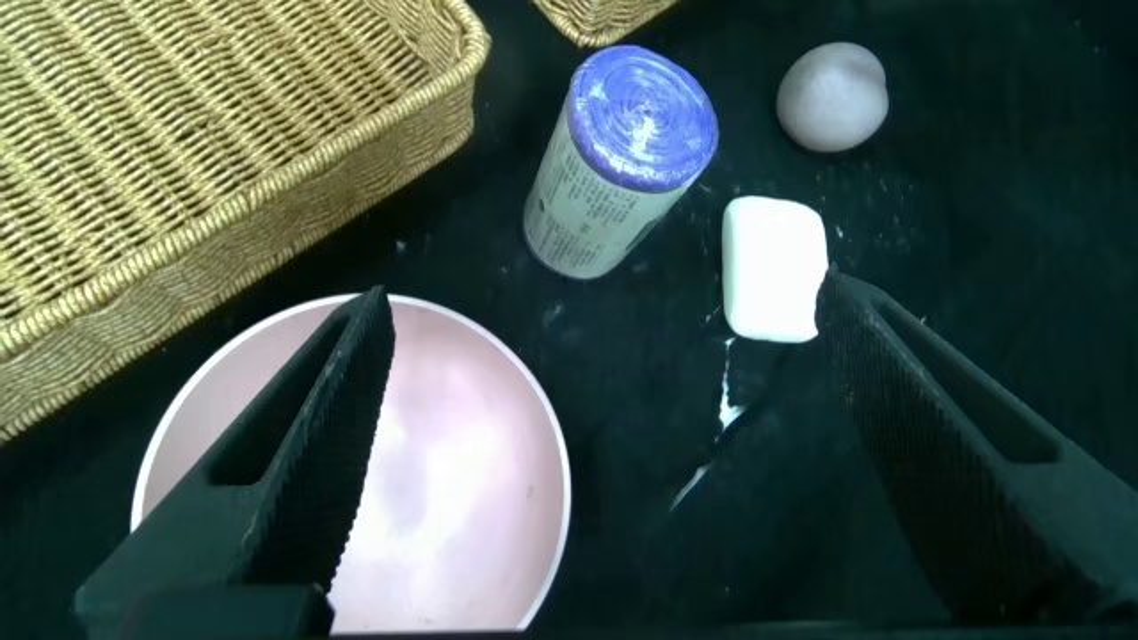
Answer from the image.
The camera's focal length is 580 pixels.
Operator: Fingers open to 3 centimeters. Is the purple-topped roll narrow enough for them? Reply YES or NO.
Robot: NO
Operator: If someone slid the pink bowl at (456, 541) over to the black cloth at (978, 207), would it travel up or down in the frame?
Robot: up
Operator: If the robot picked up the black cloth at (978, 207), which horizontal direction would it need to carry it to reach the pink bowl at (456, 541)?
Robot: left
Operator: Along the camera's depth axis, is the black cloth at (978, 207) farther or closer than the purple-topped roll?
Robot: farther
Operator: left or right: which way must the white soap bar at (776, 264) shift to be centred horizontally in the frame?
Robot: left
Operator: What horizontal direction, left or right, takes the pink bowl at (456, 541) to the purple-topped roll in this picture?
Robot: right
